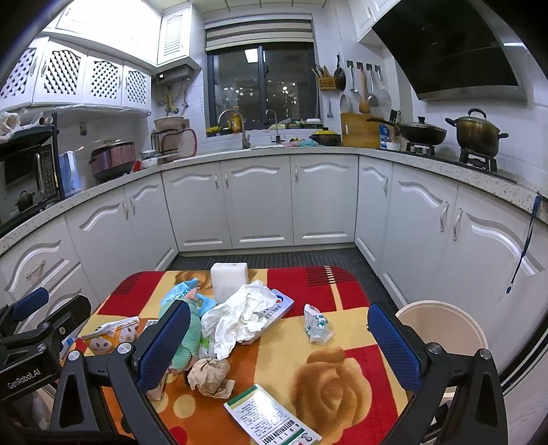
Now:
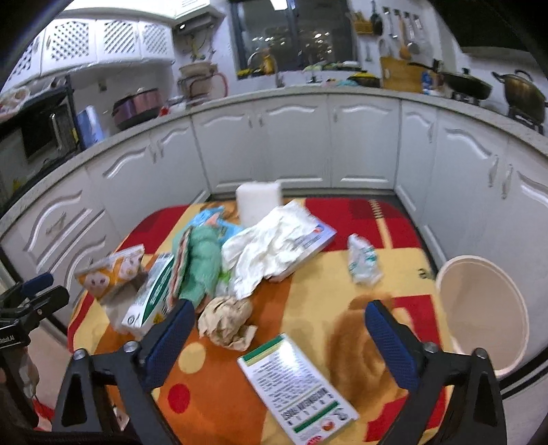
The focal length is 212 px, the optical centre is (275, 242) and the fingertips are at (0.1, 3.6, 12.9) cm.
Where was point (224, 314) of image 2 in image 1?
[209, 372]
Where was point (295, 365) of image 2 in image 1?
[268, 405]
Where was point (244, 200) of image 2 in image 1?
[216, 278]
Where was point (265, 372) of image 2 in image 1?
[245, 412]
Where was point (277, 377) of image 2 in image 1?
[255, 414]
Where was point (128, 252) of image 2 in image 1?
[125, 322]
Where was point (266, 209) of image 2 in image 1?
[235, 285]
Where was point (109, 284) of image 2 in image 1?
[110, 347]
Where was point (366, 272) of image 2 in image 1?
[318, 334]
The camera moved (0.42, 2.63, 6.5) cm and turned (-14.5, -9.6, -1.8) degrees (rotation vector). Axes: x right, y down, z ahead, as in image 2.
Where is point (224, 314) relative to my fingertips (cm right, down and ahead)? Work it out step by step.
In image 1: (209, 372)
Lens distortion: too large to triangulate
Depth by eye ≈ 18.4 cm
Right of the camera ≈ -4.8 cm
Down from the camera ≈ 6.6 cm
From the fingertips = (right, down, depth) - fingertips = (-4.8, 6.6, 18.4) - (0.1, 3.6, 12.9) = (-4.9, 3.0, 5.5) cm
Between the fingers? no
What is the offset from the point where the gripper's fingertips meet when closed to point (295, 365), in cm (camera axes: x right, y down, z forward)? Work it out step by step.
In image 1: (268, 405)
Lens distortion: too large to triangulate
Depth by eye ≈ 15.1 cm
Right of the camera ≈ 1.6 cm
Down from the camera ≈ 9.9 cm
From the fingertips = (right, down, depth) - fingertips = (1.6, 9.9, 15.1) - (0.1, 3.6, 12.9) = (1.5, 6.3, 2.2) cm
Between the fingers? no
